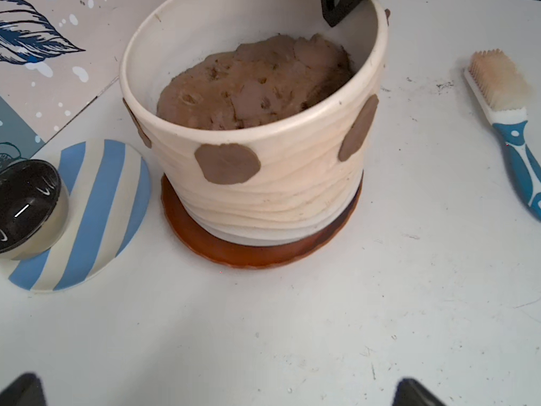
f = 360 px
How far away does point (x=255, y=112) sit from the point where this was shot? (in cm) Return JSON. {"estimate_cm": 30.7}
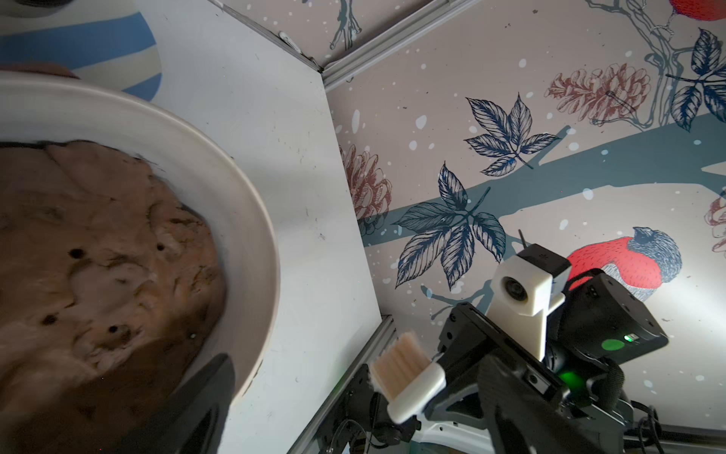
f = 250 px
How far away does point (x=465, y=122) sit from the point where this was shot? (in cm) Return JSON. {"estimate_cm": 65.9}
